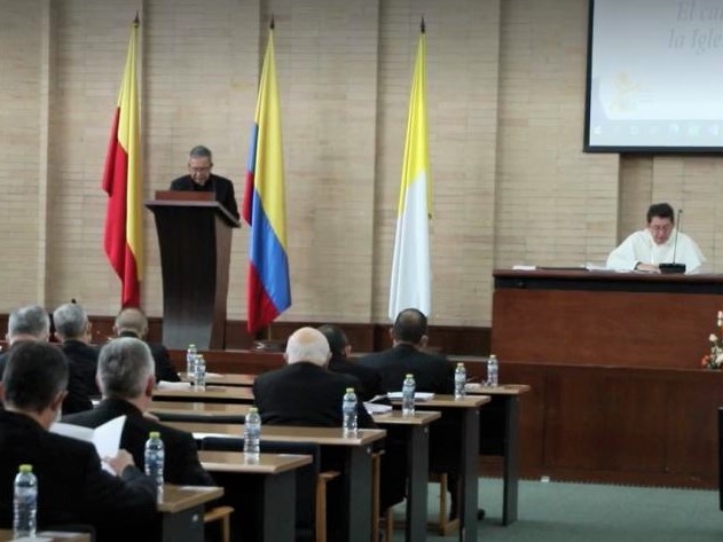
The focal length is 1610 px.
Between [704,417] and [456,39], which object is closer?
[704,417]

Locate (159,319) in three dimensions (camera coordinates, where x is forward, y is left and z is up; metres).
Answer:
(15.06, 1.89, -0.45)

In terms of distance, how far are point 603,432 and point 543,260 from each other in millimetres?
3215

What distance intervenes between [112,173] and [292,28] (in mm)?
2180

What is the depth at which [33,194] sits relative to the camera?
15.1m

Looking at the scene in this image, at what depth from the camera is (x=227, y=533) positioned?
235 inches

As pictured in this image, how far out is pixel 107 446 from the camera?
529cm

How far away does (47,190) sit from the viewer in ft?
49.5

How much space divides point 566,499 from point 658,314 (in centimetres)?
173

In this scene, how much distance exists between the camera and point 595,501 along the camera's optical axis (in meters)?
11.1

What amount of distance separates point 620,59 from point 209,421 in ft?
25.8

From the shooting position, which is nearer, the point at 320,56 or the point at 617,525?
the point at 617,525

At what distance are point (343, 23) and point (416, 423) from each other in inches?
295

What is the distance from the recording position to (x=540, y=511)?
1071cm

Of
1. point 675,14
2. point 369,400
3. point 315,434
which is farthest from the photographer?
point 675,14

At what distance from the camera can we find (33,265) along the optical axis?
15175 mm

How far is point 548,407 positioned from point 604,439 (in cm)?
47

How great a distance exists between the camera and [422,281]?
46.0 ft

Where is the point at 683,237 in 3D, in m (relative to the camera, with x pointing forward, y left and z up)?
(13.18, -2.62, 0.27)

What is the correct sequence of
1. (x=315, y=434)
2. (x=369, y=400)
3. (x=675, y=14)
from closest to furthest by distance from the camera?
(x=315, y=434), (x=369, y=400), (x=675, y=14)

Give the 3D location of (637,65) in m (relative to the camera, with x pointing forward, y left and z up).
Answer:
(14.47, -2.47, 1.84)

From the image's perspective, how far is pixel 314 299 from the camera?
15.0 metres
